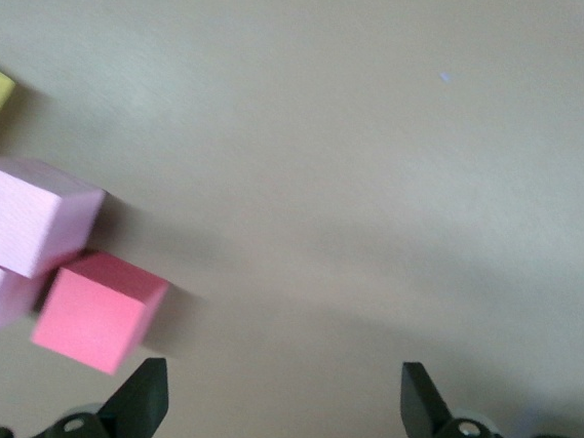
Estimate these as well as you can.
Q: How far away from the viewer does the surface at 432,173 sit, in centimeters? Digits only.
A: 32.8
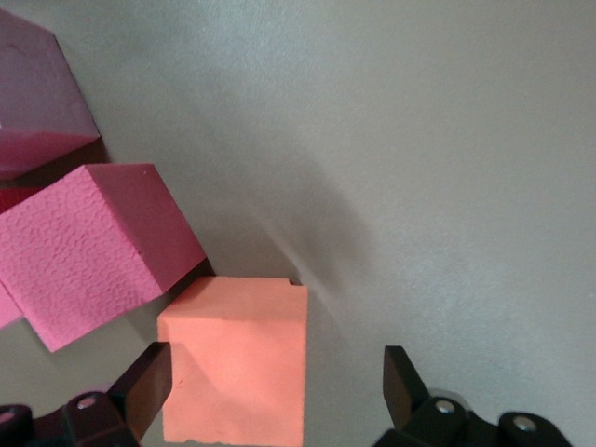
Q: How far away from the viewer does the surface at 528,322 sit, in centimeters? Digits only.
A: 20.1
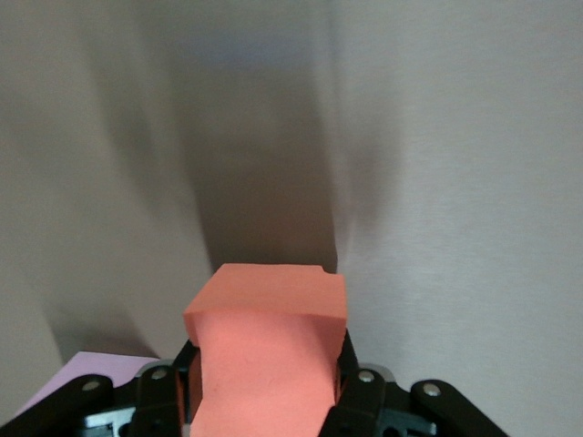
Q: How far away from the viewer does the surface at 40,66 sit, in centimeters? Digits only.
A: 17.7
